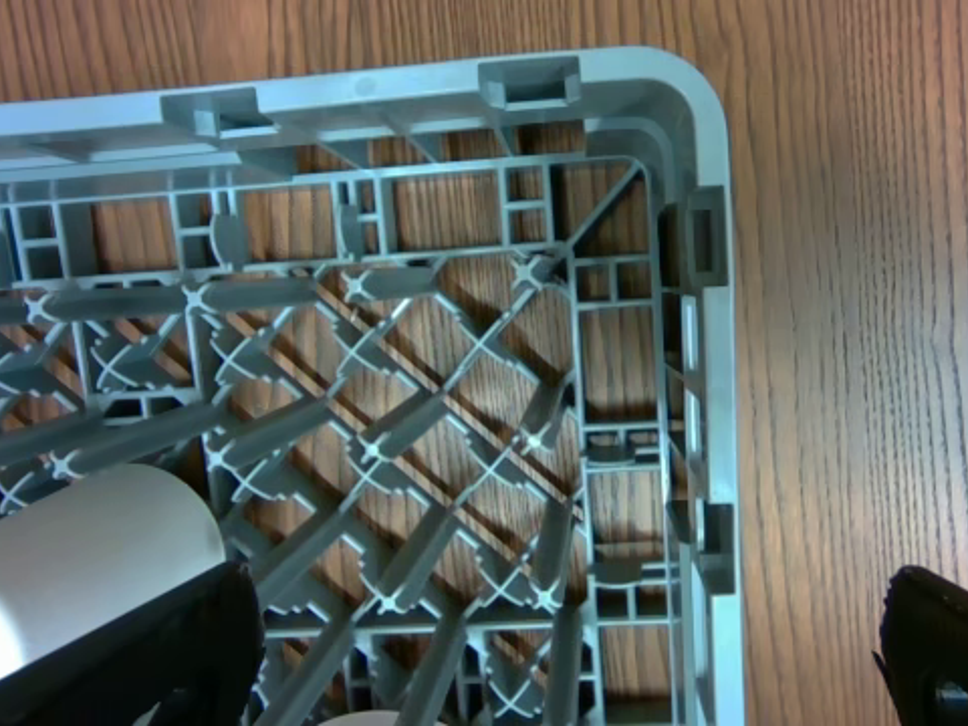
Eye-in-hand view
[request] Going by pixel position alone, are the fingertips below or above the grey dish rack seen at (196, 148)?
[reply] In the image, the fingertips are below the grey dish rack seen at (196, 148).
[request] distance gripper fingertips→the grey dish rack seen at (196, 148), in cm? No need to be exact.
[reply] The grey dish rack seen at (196, 148) is 22 cm away.
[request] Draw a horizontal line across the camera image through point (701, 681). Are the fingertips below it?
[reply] No.
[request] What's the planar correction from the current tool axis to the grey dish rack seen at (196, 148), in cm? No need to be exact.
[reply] Aligning the claw with the grey dish rack seen at (196, 148) in the gripper frame takes 13 cm to the left and 4 cm up.
